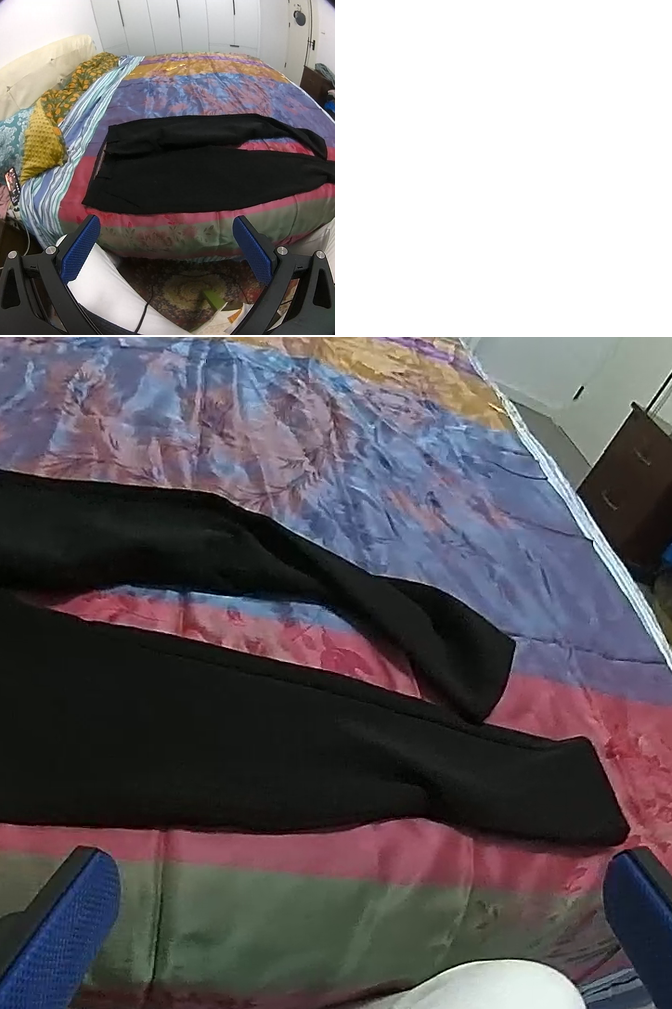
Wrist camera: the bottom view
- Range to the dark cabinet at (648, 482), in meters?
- 1.776 meters
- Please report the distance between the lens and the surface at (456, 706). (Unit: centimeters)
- 51.2 centimeters
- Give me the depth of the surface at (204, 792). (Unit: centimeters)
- 36.1 centimeters
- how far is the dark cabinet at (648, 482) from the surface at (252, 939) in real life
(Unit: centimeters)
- 205.7 centimeters
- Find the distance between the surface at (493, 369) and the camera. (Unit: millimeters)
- 2737 millimeters
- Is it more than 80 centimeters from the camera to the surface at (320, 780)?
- No
